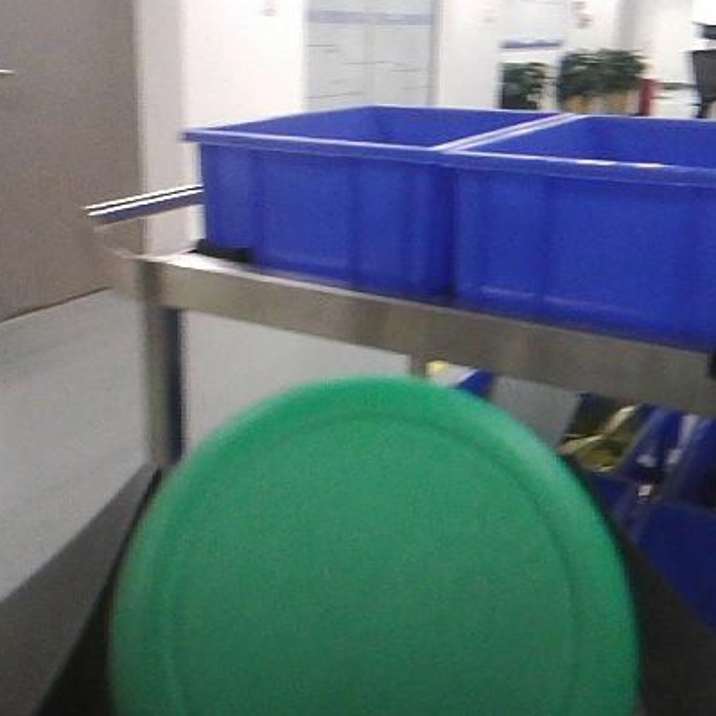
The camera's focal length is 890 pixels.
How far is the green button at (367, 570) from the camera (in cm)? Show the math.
Physical size ~ 4.7 cm
Edges: (121, 570), (623, 570)
Apparent size = 623 - 121 = 502 px
Depth = focal length * physical size / apparent size = 890 * 4.7 / 502 = 8.3 cm
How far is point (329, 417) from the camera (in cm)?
8.6
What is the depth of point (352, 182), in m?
0.981
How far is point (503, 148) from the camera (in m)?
1.020
